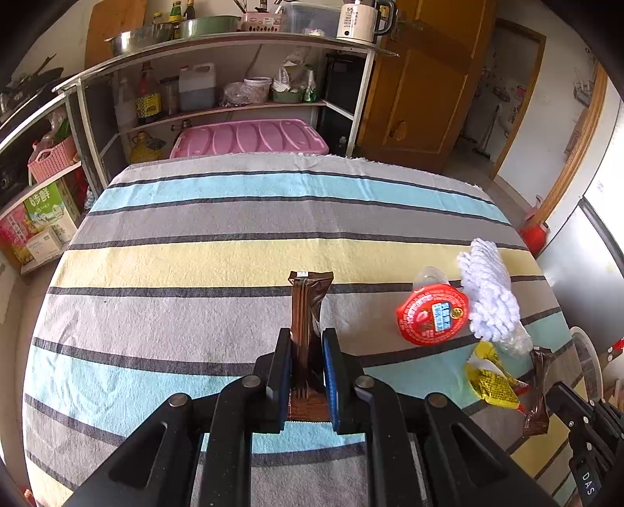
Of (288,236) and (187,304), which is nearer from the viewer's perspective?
(187,304)

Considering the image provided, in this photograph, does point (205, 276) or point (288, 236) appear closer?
point (205, 276)

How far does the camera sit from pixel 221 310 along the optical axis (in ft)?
0.462

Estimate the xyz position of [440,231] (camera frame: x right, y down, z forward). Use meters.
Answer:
(0.138, -0.043, 0.223)

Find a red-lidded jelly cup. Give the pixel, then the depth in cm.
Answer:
[432, 313], 12.9 cm

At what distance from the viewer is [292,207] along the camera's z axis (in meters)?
0.210

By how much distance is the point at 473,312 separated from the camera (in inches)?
4.71

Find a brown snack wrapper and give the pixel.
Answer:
[307, 305]

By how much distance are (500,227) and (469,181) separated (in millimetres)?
1881

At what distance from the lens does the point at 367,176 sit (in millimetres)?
264

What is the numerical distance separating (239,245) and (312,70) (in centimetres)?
109.7

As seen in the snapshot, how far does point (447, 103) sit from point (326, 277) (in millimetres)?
1490

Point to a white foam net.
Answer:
(490, 288)

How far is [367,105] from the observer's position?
87.8 centimetres

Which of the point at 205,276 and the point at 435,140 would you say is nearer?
the point at 205,276

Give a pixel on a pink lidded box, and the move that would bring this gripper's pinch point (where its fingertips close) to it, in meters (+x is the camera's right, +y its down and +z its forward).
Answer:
[249,139], offset (-0.205, -0.494, 0.584)

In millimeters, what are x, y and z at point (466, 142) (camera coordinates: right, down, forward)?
(1995, -1656, 2223)

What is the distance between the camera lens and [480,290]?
12.0cm

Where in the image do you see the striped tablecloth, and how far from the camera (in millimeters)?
(195,253), 165 millimeters

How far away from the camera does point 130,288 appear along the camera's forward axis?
13.7 centimetres

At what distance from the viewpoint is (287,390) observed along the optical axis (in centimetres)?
8.2

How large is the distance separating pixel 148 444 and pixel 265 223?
0.174 m
